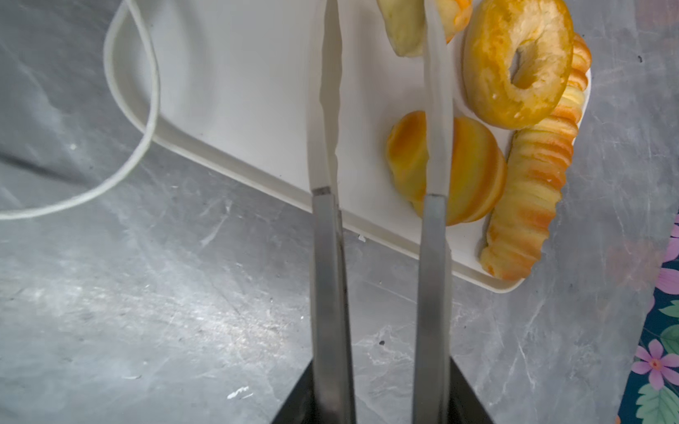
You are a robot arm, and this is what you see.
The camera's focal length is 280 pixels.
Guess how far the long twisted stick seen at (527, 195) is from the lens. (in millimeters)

Around 197 millimeters.

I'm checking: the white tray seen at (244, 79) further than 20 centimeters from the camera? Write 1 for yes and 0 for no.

0

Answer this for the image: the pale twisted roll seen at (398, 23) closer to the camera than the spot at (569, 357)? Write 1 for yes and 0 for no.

1

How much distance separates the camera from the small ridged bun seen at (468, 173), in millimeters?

Maybe 152 millimeters.

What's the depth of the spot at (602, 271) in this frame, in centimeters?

That's 28.5 centimeters.

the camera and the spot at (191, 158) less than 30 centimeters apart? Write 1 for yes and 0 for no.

1

